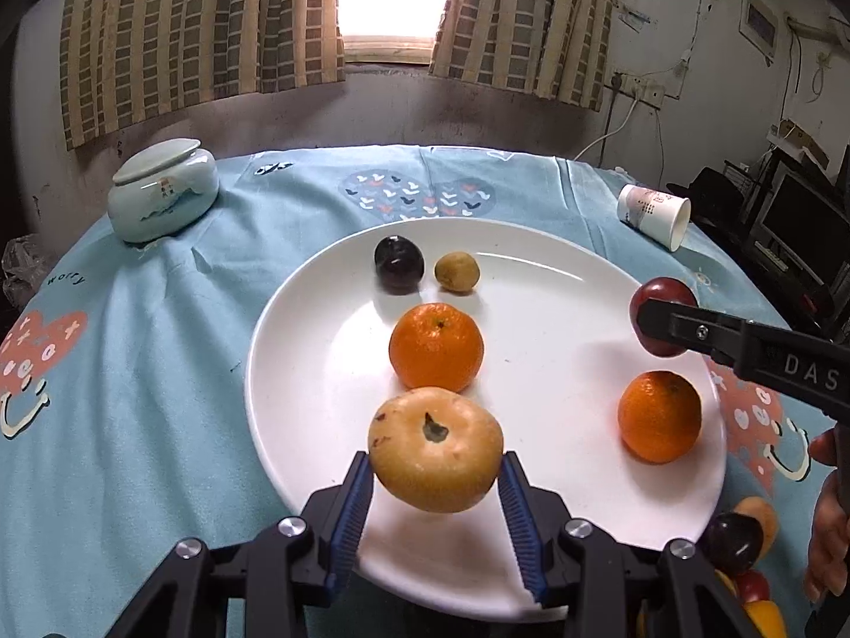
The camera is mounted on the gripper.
After applying np.flipud to the image, which would appear lower, the tan fruit at pixel (435, 446) or the paper cup?
The paper cup
Listing them left to right as the camera sees them, which should I name first, the wrinkled dark fruit at pixel (399, 264) or the paper cup?
The wrinkled dark fruit
If the photo is cropped starting at the lower edge, would the paper cup be removed before the tan fruit at pixel (435, 446)?
No
If an object sitting exactly at the photo's centre swapped places with the paper cup, which way would that object move, left or right?
Right
If a lamp at the camera lit two equally pale objects, which would get less light, the tan fruit at pixel (435, 446) or the small yellow fruit at pixel (458, 271)?
The small yellow fruit
